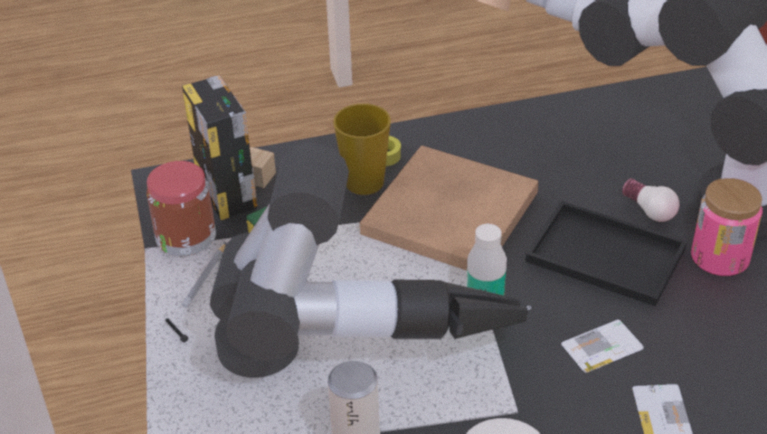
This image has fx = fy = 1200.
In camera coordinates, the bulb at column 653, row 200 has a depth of 5 ft.
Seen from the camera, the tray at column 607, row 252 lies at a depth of 5 ft.
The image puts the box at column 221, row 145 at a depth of 5 ft.
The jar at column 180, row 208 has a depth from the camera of 5 ft.
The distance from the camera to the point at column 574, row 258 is 5 ft.
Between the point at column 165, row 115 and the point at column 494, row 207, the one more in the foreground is the point at column 494, row 207.
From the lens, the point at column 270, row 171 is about 6 ft away.
